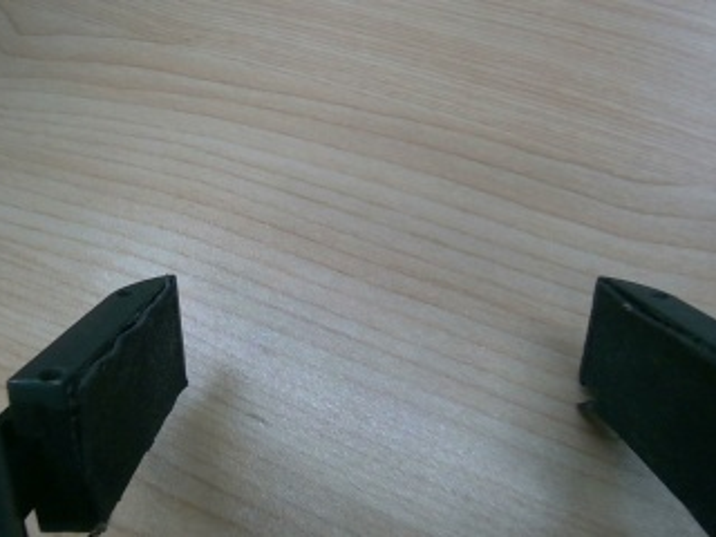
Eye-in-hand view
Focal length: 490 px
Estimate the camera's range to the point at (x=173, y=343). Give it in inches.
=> 3.4 in.
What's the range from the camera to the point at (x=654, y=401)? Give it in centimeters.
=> 7.5 cm.
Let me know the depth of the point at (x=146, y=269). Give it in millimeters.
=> 122 mm.
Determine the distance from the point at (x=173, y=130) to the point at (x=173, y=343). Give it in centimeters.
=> 8.3 cm.
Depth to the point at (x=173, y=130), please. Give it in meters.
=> 0.145 m.
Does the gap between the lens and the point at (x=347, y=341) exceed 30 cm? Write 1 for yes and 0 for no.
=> 0
